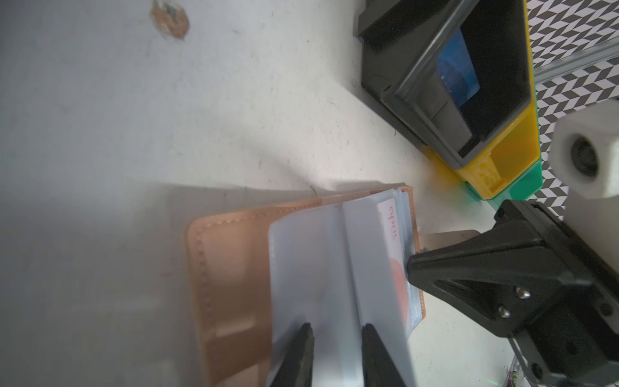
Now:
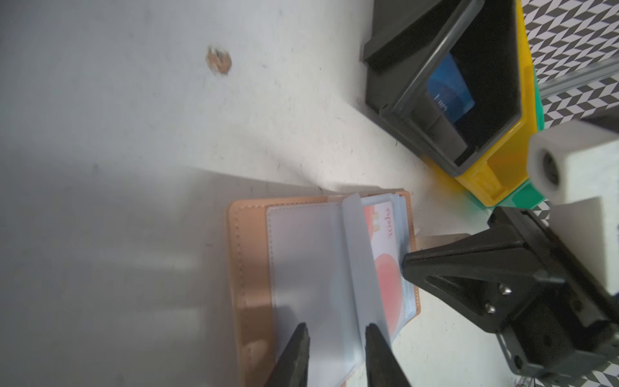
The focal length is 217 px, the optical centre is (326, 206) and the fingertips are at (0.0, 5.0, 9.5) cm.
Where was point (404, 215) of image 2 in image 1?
[407, 213]
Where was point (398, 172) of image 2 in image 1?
[397, 165]
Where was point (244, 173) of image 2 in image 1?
[214, 174]
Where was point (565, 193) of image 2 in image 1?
[606, 186]
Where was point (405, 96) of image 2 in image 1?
[410, 77]
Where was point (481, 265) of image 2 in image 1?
[497, 267]
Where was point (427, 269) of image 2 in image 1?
[436, 272]
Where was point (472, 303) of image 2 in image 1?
[483, 307]
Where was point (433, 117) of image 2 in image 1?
[439, 102]
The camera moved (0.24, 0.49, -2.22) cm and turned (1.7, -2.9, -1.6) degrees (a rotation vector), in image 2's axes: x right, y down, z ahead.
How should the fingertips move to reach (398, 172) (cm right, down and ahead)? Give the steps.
Same point in image 1: (397, 165)
Lens distortion: small
Without the rotation = (397, 165) rotated by (-1.7, 2.9, 1.6) degrees = (410, 173)
Parallax in x = 410 - 398 = 12 px
Pixels from centre = 410 - 326 = 84 px
Depth = (focal length * move right - pixels from centre * move ahead) / parallax = (217 * 0.24 - 84 * (-2.22)) / 12 = (52.08 - (-186.48)) / 12 = 238.56 / 12 = 19.9 cm
Right of the camera = (x - centre x) * depth / focal length = (398 - 326) * 19.9 / 217 = 6.6 cm
Down from the camera = (y - centre y) * depth / focal length = (172 - 206) * 19.9 / 217 = -3.1 cm
Offset = (right, down, depth) - fingertips = (6.6, -3.1, 19.9) - (0.0, 5.0, 9.5) = (6.6, -8.1, 10.4) cm
Between the fingers? no
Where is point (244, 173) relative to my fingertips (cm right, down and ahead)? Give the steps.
Same point in image 1: (214, 174)
Lens distortion: small
Without the rotation = (214, 174) rotated by (-1.7, 2.9, 1.6) degrees = (229, 178)
Parallax in x = 229 - 244 = -15 px
Pixels from centre = 229 - 326 = -97 px
Depth = (focal length * move right - pixels from centre * move ahead) / parallax = (217 * 0.24 - (-97) * (-2.22)) / (-15) = (52.08 - 215.34) / (-15) = -163.26 / (-15) = 10.9 cm
Right of the camera = (x - centre x) * depth / focal length = (244 - 326) * 10.9 / 217 = -4.1 cm
Down from the camera = (y - centre y) * depth / focal length = (173 - 206) * 10.9 / 217 = -1.7 cm
Offset = (right, down, depth) - fingertips = (-4.1, -1.7, 10.9) - (0.0, 5.0, 9.5) = (-4.1, -6.7, 1.4) cm
Between the fingers? no
